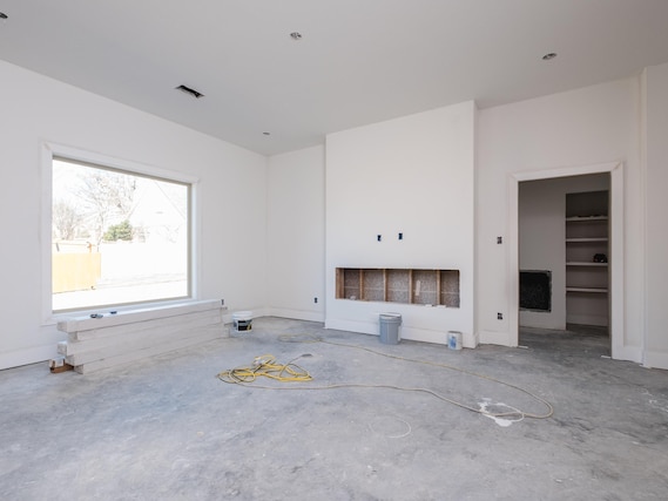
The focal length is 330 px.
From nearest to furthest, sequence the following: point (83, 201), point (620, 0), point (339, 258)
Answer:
point (620, 0)
point (83, 201)
point (339, 258)

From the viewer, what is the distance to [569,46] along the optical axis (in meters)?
3.35

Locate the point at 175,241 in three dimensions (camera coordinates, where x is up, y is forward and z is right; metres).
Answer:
(0.16, 5.53, -2.72)

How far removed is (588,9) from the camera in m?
2.84

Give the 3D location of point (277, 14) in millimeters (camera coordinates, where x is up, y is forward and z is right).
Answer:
(2099, 2894, -505)

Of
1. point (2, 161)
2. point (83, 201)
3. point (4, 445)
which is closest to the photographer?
point (4, 445)

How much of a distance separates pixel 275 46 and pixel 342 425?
3.56 meters

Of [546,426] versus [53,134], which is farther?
[53,134]

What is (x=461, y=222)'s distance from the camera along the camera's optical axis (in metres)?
4.61

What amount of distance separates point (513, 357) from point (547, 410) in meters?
1.51

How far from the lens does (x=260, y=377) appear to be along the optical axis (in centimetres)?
334

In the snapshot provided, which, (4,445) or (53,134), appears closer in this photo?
(4,445)

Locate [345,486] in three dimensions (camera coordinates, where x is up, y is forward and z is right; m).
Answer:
(-1.27, 1.75, 0.06)

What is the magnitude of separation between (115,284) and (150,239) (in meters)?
0.89

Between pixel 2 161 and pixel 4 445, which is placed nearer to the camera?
pixel 4 445

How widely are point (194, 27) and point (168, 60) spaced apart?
701 millimetres

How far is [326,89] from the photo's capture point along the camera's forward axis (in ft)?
13.8

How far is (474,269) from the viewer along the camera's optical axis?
183 inches

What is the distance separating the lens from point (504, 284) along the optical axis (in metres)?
4.68

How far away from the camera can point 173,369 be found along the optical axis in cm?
358

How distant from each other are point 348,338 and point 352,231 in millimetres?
1751

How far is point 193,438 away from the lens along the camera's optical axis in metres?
2.20

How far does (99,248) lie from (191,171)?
1850 mm
